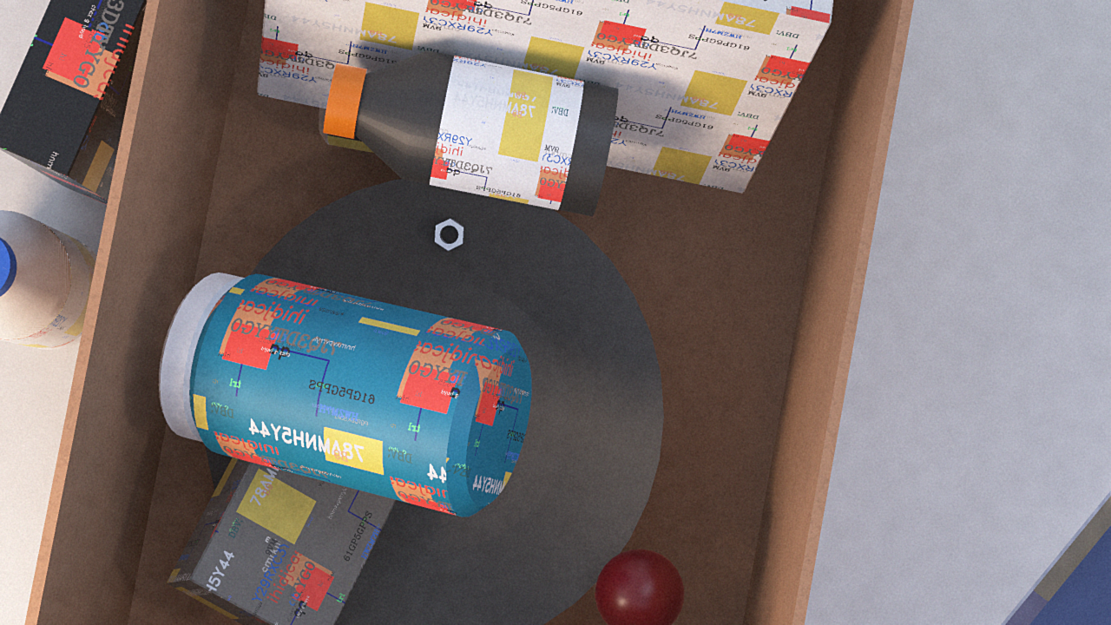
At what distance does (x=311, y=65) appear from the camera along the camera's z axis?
1052mm

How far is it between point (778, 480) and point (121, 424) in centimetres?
30.0

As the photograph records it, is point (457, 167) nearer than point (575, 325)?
Yes

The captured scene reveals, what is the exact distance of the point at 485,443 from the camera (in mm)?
987

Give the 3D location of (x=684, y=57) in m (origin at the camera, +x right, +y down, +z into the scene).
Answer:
(0.054, -0.106, 1.001)

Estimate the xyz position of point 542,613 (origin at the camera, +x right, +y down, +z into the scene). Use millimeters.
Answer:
(-6, 136, 1089)

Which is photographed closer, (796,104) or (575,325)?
(575,325)

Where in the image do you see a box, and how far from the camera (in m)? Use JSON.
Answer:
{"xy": [279, 546], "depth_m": 1.062}

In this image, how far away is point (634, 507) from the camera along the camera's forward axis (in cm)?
108.2

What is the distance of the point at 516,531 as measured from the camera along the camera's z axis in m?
1.108

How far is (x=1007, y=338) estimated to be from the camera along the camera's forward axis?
3.839 ft

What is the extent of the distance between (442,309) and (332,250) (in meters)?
0.059

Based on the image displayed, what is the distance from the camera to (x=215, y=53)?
111.1 centimetres

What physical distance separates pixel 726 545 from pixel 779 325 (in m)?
0.109

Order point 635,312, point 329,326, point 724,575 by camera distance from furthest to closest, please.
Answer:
point 724,575
point 635,312
point 329,326

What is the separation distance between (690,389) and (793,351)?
0.176ft

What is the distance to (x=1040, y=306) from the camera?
1.171 meters

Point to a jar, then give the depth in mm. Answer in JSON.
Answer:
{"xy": [347, 390], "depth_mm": 979}

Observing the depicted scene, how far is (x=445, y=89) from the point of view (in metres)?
0.996
